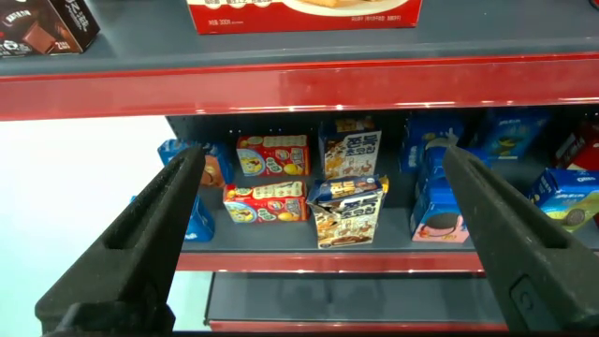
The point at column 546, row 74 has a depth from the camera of 0.251 meters.
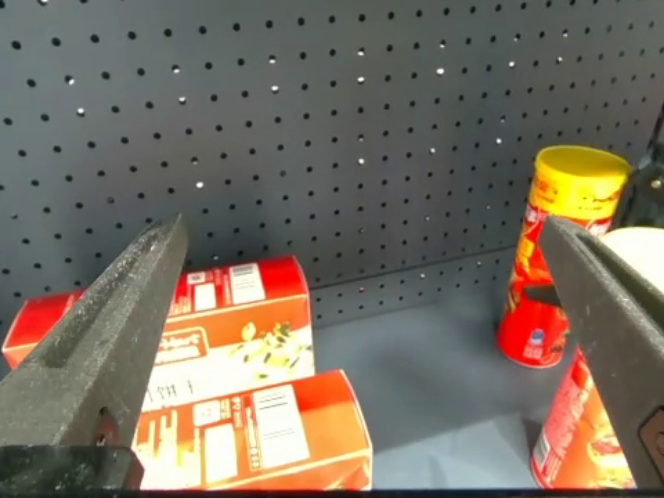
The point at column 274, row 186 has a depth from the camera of 0.470 meters.
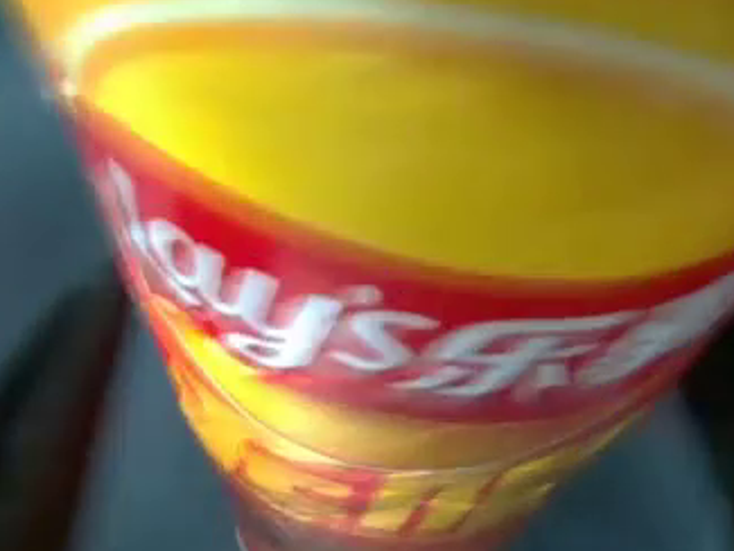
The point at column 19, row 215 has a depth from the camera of 0.263 meters.
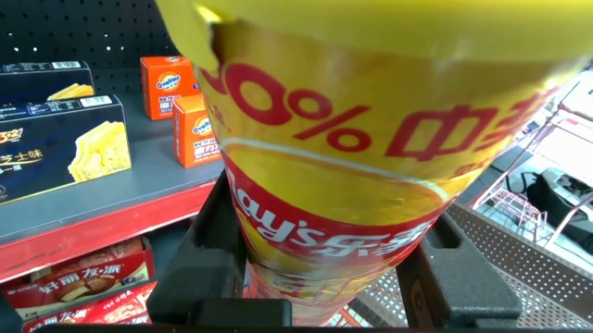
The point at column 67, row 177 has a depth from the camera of 0.376 meters.
